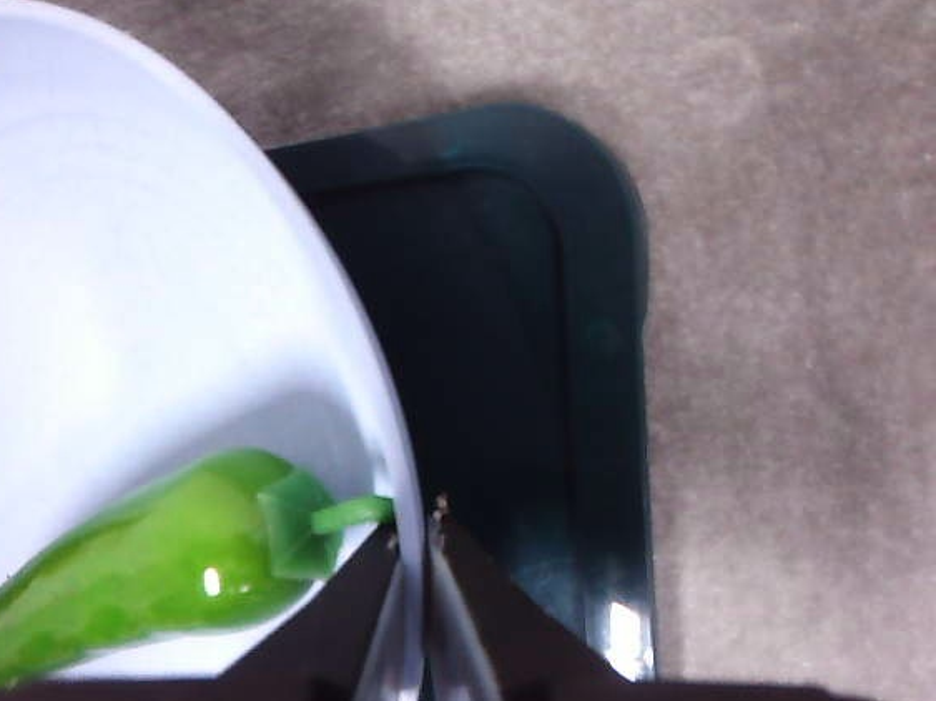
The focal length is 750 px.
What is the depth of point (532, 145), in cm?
13.1
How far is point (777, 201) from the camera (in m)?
0.121
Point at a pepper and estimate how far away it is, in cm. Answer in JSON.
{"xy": [216, 545], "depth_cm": 13.0}
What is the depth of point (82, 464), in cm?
17.2
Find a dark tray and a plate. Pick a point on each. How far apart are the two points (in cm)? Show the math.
Dark tray: pixel (482, 226), depth ~ 13.9 cm
Plate: pixel (113, 301), depth ~ 15.9 cm
Gap in the image plane ~ 7.7 cm
Depth gap = 15.9 - 13.9 = 2.0 cm
Distance = sqrt(gap in the image plane**2 + depth gap**2) = sqrt(7.7**2 + 2.0**2) = 8.0 cm
